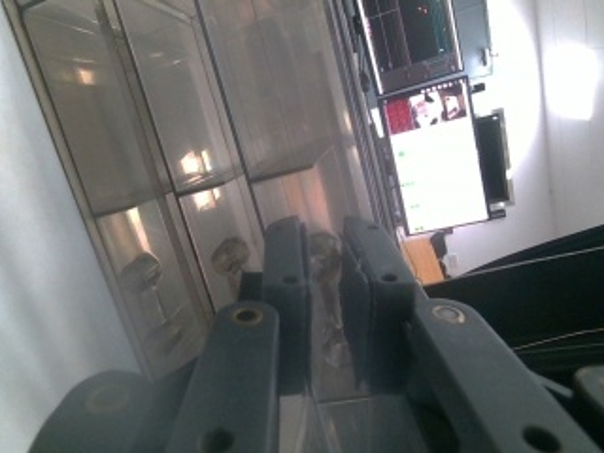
Is distance camera to the spot at (33, 161) smaller than 0.06 m? Answer yes or no.
No.

Find the distance between the spot at (170, 297) and the camera. Answer in m. Reply in plain English.
It's 0.14 m away.

Compare the depth of the spot at (453, 208) and the spot at (529, 140); which is closer to the camera? Reply in plain English.
The closer one is the spot at (453, 208).

Tell me how far into the scene the spot at (510, 59) sits, measured from the camera. Answer in m. Reply in plain English.
Its depth is about 3.36 m.

i need the depth for the spot at (416, 72)
Answer in m. Reply in plain English.
Close to 1.71 m.

Please compute the straight-line distance between the spot at (510, 59) and the spot at (416, 72). Answer in m. Reply in plain English.
approx 2.16 m

Checking: how far is the spot at (170, 297) from the spot at (453, 208)? Answer in m. Reply in plain English.
Around 1.71 m, point to point.

